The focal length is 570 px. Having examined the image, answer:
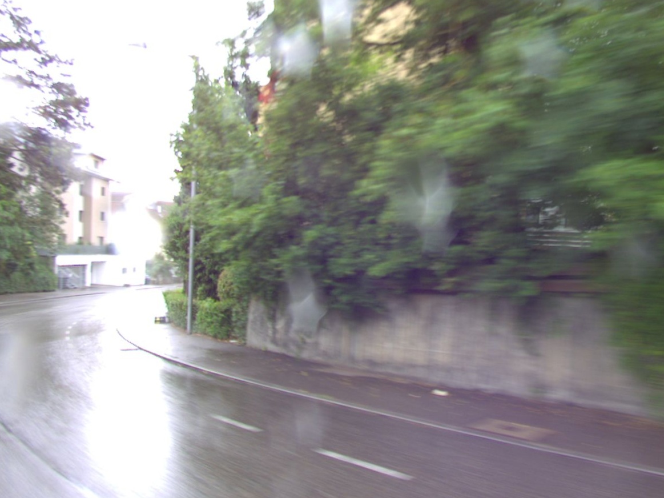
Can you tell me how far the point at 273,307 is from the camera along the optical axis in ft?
40.9

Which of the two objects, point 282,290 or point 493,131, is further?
point 282,290

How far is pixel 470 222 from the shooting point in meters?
8.63

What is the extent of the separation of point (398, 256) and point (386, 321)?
143 centimetres

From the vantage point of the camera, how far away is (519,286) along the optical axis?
709 cm

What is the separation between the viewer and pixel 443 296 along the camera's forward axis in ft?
27.5

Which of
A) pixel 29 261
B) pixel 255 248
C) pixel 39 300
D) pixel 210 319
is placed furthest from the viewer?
pixel 29 261

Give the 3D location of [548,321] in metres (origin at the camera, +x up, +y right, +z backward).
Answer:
(-0.89, 2.74, -7.04)

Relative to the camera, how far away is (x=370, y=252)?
8.89 meters

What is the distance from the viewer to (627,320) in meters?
6.02

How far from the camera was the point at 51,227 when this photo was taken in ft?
152

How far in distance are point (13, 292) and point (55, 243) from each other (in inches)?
509

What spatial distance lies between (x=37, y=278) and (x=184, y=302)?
3044 centimetres

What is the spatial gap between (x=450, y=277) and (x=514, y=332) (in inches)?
52.6

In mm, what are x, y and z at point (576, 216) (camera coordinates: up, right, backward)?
(397, 3050, -6987)

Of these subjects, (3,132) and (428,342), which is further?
(3,132)

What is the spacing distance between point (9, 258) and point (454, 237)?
38093 millimetres

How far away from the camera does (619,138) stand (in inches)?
218

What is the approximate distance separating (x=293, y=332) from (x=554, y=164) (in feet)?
23.5

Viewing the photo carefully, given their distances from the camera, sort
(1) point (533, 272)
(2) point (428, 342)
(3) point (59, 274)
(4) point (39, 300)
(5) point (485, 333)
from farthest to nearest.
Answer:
(3) point (59, 274) > (4) point (39, 300) > (2) point (428, 342) > (5) point (485, 333) > (1) point (533, 272)

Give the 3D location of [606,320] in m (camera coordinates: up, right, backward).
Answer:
(-0.81, 3.22, -6.50)

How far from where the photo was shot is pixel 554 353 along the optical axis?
693cm

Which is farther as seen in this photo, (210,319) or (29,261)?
(29,261)
